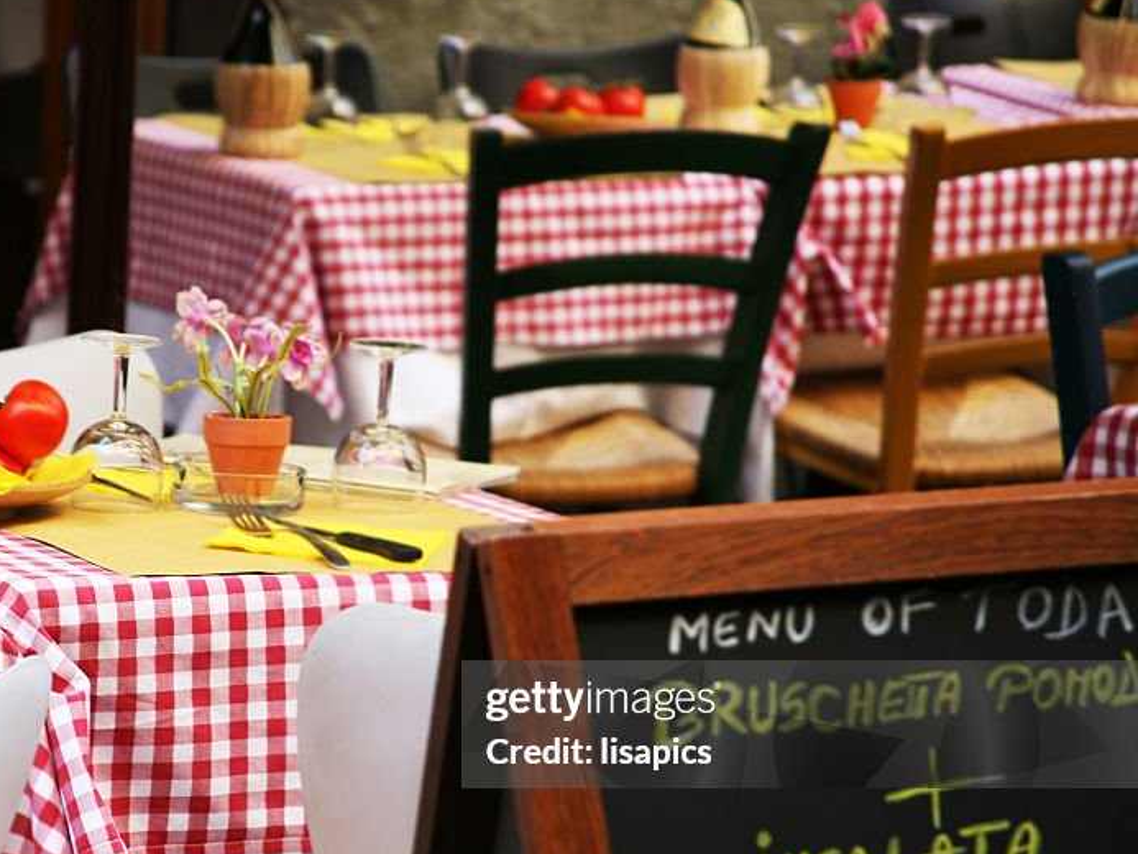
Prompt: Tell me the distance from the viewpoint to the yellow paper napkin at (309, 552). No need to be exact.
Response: About 2.9 m.

